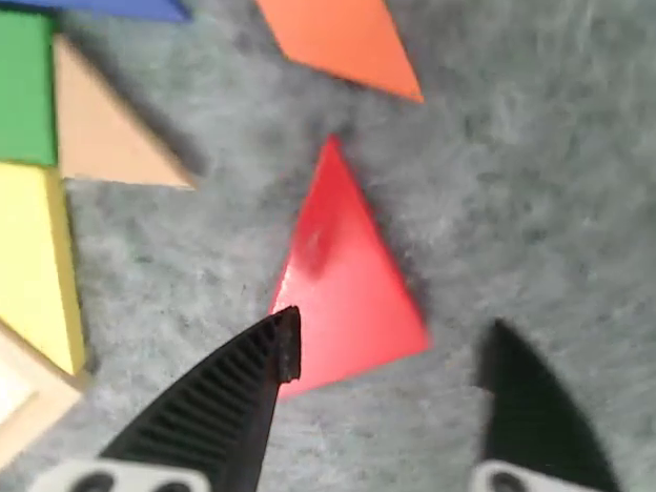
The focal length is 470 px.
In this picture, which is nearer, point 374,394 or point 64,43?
point 64,43

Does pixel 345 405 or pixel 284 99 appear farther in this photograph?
pixel 345 405

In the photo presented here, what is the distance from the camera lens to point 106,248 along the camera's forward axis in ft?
0.476

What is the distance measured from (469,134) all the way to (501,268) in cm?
4.2

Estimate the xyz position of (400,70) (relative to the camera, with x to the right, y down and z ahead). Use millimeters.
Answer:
(18, -43, 116)

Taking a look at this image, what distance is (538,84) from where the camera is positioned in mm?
121

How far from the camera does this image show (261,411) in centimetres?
9.7

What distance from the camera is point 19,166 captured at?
12.8 cm

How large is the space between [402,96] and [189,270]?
8.1 centimetres

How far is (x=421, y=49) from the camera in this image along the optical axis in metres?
0.119

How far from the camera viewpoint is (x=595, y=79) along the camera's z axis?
120 millimetres

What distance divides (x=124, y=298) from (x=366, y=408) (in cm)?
8.8

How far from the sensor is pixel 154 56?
123 millimetres

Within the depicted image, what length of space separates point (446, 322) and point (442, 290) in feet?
0.038

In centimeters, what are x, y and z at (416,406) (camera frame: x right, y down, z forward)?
(3.1, 5.5, 16.3)

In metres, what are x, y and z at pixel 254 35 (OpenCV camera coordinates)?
(-0.018, -0.053, 0.120)

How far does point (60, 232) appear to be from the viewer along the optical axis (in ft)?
0.453

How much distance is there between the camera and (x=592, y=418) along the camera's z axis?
16.1 cm

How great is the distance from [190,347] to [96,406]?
0.149 ft

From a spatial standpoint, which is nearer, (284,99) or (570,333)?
(284,99)

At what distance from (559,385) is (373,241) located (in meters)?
0.061
